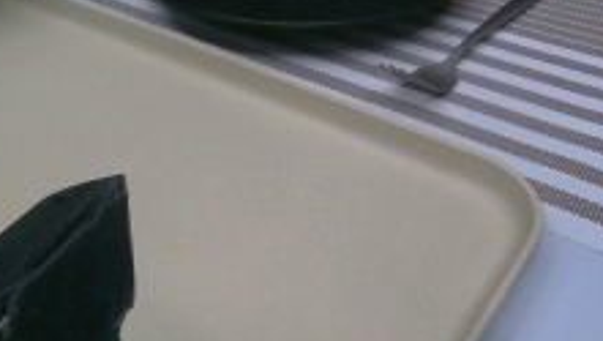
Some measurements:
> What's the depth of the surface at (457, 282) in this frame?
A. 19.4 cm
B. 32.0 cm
A
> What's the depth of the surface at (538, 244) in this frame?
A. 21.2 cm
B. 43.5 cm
A
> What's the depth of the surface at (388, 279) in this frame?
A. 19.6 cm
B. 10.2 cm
A
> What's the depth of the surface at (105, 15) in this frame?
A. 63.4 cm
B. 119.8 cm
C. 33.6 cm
C
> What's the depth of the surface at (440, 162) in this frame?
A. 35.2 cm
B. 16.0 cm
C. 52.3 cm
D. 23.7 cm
D
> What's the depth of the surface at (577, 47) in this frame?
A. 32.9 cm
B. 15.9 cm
A
